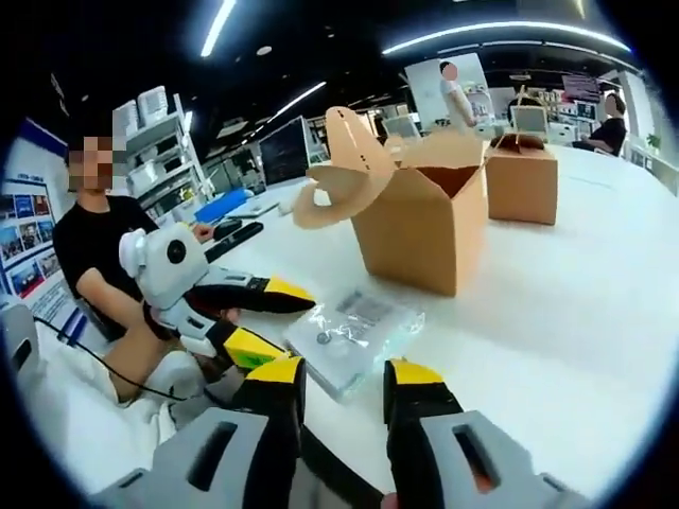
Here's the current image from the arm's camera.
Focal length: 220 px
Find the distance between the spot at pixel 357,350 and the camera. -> around 13.8 centimeters
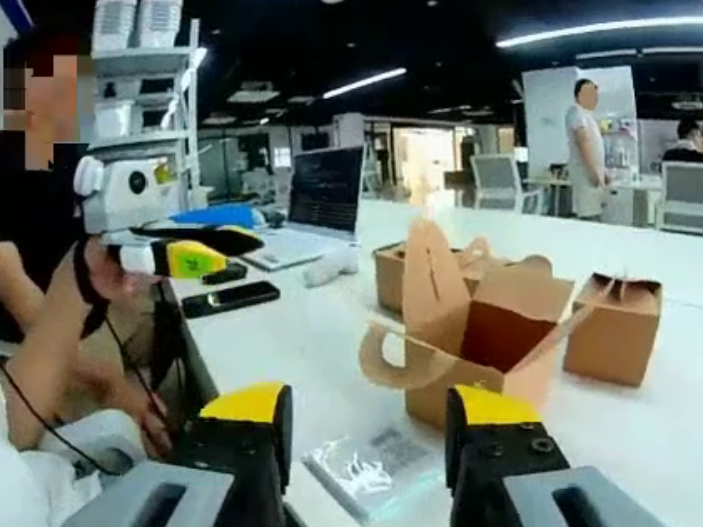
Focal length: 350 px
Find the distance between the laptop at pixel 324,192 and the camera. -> around 96.5 centimeters
